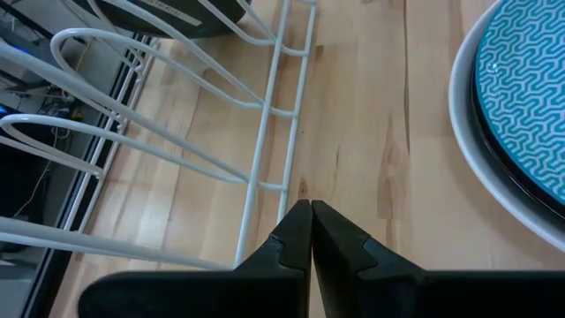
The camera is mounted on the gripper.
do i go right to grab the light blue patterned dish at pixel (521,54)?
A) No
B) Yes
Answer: B
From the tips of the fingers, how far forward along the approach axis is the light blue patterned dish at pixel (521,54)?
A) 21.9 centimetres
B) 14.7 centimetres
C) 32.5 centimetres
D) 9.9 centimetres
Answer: D
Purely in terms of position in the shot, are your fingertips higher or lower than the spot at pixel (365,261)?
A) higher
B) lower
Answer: A
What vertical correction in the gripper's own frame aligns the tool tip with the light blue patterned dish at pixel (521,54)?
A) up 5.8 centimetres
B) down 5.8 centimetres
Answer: A
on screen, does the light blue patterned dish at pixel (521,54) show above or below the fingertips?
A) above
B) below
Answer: A
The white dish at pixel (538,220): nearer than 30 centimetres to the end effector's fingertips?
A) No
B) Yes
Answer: B
